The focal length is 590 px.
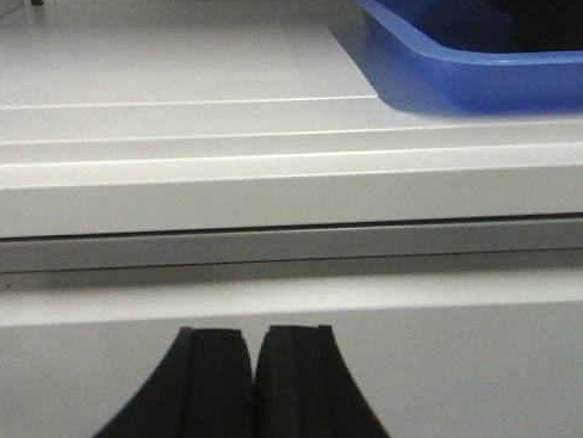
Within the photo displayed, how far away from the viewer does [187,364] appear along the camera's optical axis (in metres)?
0.09

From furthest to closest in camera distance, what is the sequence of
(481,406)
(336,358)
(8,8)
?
(8,8)
(481,406)
(336,358)

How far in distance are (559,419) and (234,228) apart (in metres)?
0.20

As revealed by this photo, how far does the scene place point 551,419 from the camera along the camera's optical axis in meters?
0.31

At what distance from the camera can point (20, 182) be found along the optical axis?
228mm

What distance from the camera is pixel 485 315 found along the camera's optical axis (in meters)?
0.28

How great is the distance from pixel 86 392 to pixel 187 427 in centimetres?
22.3

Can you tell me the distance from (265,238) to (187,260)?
0.04 metres

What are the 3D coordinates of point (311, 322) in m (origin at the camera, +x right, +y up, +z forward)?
(0.009, -0.048, 0.272)

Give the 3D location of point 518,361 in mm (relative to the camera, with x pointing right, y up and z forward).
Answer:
(108, -68, 291)

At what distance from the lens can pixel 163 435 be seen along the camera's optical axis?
2.86 inches

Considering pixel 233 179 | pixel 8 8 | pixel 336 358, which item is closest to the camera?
pixel 336 358

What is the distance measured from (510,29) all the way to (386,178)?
25.1cm

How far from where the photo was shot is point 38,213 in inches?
9.11

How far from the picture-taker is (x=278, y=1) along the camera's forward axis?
0.58 m

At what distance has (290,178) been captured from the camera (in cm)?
23.7

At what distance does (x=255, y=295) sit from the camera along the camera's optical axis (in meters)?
0.27

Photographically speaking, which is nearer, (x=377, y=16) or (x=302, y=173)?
(x=302, y=173)

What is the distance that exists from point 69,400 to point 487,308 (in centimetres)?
20.1

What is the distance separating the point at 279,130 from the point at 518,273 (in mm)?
127

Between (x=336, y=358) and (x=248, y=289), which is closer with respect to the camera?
(x=336, y=358)

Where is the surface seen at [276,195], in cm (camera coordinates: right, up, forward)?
(-0.6, 1.0, 24.0)

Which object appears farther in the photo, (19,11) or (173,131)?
(19,11)
